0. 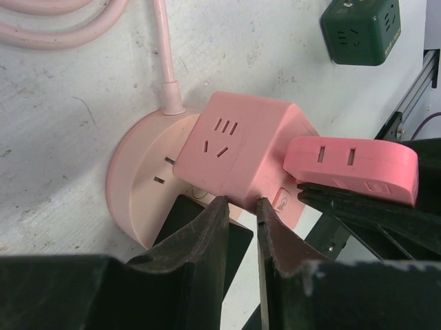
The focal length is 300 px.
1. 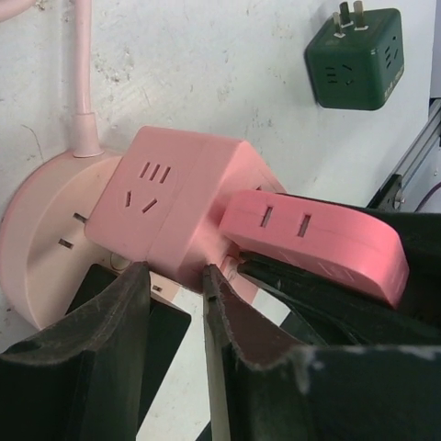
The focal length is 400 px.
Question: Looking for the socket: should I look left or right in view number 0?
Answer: left

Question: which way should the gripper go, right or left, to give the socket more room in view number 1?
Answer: left

